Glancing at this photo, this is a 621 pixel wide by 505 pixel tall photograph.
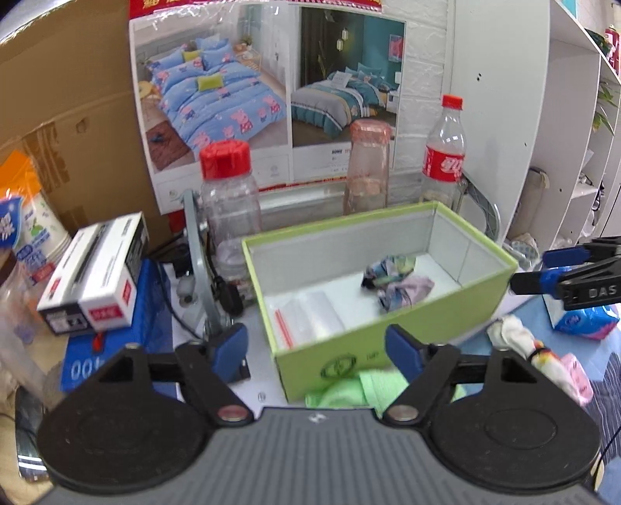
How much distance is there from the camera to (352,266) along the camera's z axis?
389 millimetres

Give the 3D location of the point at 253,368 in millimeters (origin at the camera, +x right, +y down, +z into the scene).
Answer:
(-69, 116, 284)

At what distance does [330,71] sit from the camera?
0.360m

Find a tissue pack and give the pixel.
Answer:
[586, 319]

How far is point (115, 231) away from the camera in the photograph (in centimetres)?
27.3

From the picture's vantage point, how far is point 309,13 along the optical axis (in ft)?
0.957

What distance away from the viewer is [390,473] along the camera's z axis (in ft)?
0.135

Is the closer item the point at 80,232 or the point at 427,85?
the point at 80,232

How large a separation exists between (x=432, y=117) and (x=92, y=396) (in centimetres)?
60.5

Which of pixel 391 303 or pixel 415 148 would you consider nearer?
pixel 391 303

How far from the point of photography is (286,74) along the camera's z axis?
0.336m

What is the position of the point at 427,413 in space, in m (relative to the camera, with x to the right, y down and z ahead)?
(0.026, 0.038, 0.060)

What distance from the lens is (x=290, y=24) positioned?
0.294 meters

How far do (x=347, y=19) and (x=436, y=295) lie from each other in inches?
16.52

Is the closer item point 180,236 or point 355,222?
point 355,222

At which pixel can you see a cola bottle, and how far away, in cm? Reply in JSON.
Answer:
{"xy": [443, 155], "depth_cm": 36.8}

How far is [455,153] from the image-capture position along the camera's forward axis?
1.189 ft

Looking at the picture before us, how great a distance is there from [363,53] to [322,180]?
0.729ft

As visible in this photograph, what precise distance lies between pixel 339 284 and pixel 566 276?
275 millimetres

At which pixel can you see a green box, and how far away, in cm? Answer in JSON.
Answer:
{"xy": [359, 350], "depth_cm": 23.7}

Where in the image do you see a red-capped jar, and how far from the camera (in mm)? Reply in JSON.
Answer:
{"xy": [229, 201], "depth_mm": 298}

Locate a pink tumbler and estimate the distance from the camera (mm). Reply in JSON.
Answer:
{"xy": [367, 170], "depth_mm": 352}

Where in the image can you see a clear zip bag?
(311, 317)
